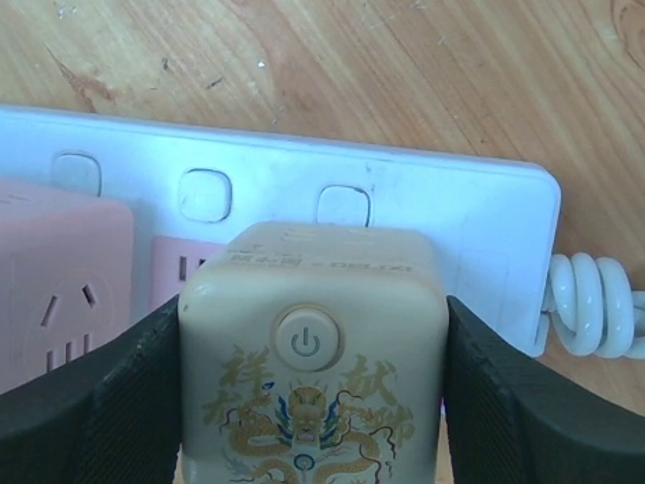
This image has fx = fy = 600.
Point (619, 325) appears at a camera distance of 17 cm.
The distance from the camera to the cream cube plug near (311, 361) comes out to 12 cm.
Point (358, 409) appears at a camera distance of 12 cm.
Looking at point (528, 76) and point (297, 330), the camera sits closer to point (297, 330).
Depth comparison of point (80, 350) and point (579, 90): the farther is point (579, 90).
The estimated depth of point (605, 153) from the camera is 19 cm.
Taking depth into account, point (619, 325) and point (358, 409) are 9 cm apart.
